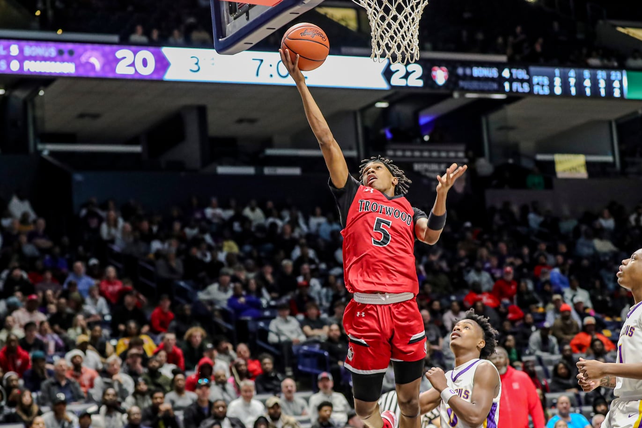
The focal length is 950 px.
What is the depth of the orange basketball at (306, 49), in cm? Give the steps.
Edge pixels: (292, 26), (322, 63)
Actual size ≈ 28.4 cm
Size in pixels = sqrt((322 - 292)^2 + (63 - 26)^2) = 48 px
Depth = focal length * actual size / size in pixels = 950 * 28.4 / 48 = 562.1 cm
